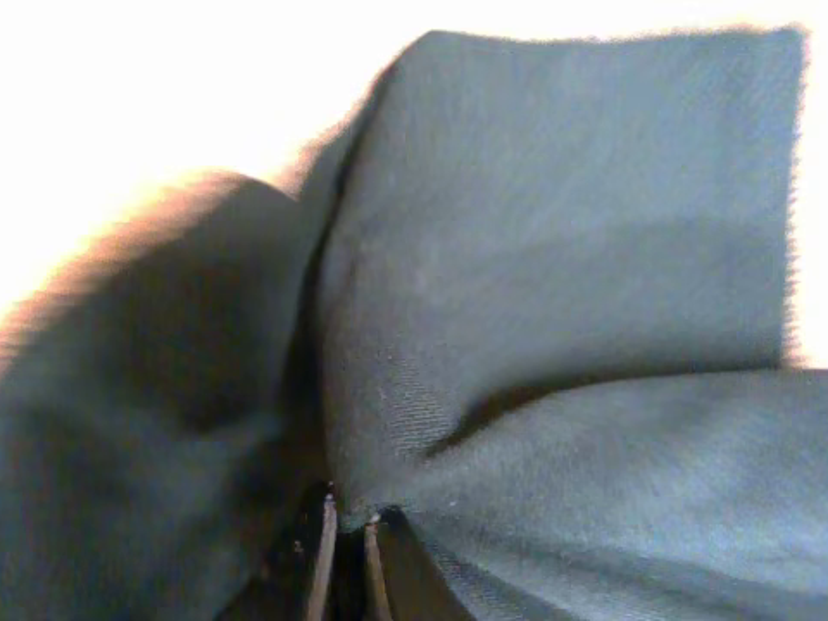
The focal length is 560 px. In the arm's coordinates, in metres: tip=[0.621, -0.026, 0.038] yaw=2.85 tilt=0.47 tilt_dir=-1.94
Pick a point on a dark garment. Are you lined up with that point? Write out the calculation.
Dark garment: at (466, 337)
Going straight down, the gripper lands at: (343, 472)
Error right in the image ~ 0.029 m
Error up in the image ~ 0.028 m
Image right, in the arm's axes = (cos(yaw), sin(yaw)) = (cos(2.85), sin(2.85)) = (-0.958, 0.287)
Image up, in the arm's axes = (-sin(yaw), cos(yaw)) = (-0.287, -0.958)
Move = error right * image right + error up * image up = 0.029 * (-0.958, 0.287) + 0.028 * (-0.287, -0.958) = (-0.036, -0.019) m
Target = tip + move = (0.621, -0.026) + (-0.036, -0.019) = (0.585, -0.045) m
Distance to move = sqrt((-0.036)**2 + (-0.019)**2) = 0.041 m
Lined up (within 0.02 m)? 0.041 >= 0.02, so no
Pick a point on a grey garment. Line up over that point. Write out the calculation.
Grey garment: at (554, 256)
Going straight down, the gripper lands at: (343, 472)
Error right in the image ~ 0.051 m
Error up in the image ~ 0.048 m
Image right, in the arm's axes = (cos(yaw), sin(yaw)) = (cos(2.85), sin(2.85)) = (-0.958, 0.287)
Image up, in the arm's axes = (-sin(yaw), cos(yaw)) = (-0.287, -0.958)
Move = error right * image right + error up * image up = 0.051 * (-0.958, 0.287) + 0.048 * (-0.287, -0.958) = (-0.063, -0.031) m
Target = tip + move = (0.621, -0.026) + (-0.063, -0.031) = (0.558, -0.057) m
Distance to move = sqrt((-0.063)**2 + (-0.031)**2) = 0.070 m
Lined up before the move (within 0.02 m)? 0.070 >= 0.02, so no
